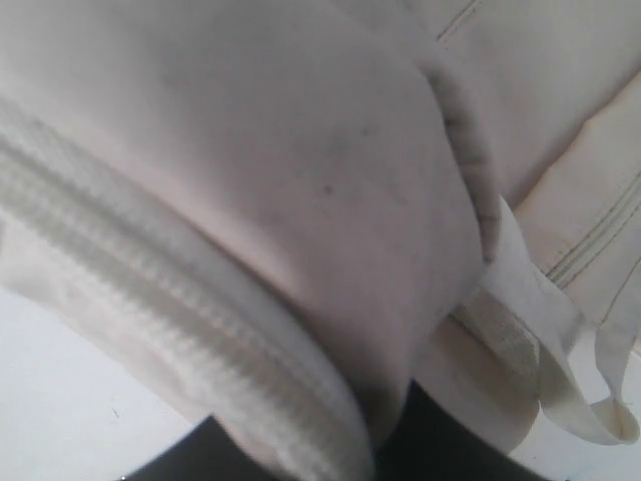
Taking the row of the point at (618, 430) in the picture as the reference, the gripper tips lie above it.
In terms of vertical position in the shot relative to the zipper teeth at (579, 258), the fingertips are further down.
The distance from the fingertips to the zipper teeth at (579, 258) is 130 millimetres.
